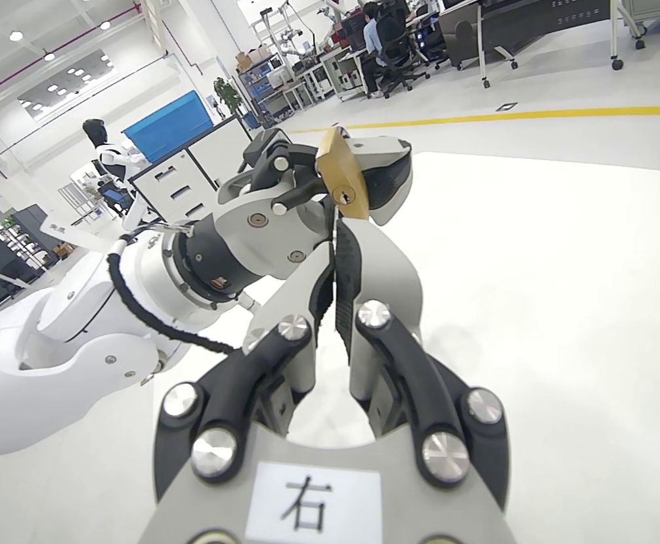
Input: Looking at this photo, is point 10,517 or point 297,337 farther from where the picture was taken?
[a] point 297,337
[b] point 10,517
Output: [b] point 10,517
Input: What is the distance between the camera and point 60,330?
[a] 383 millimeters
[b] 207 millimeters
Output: [b] 207 millimeters
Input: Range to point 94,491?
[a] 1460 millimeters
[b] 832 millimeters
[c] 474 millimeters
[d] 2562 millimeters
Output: [a] 1460 millimeters
